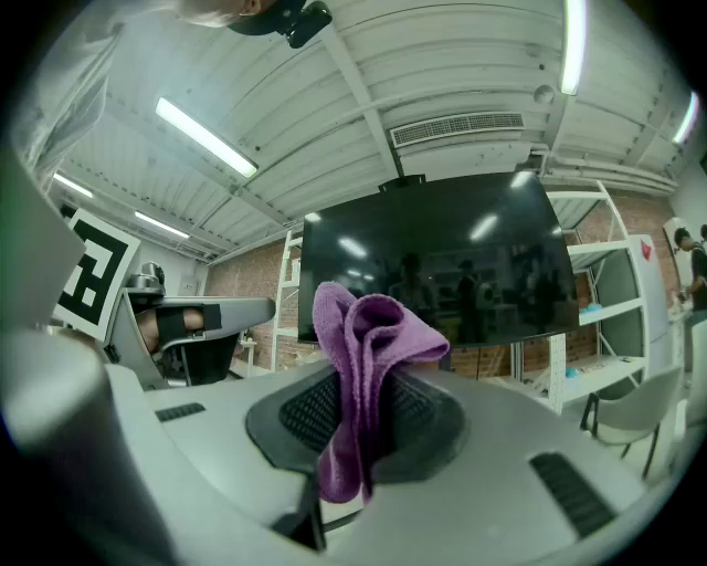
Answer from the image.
the point at [305, 157]-the point at [316, 132] closer to camera - the point at [316, 132]
distant one of the point at [292, 160], the point at [228, 289] - the point at [228, 289]
distance camera to the point at [256, 224] - 2.89 m
the point at [263, 355] to the point at [228, 289] straight line - 2.03 m
depth of the point at [263, 355] - 2.22 m
viewer distance to the point at [317, 190] - 2.16 m
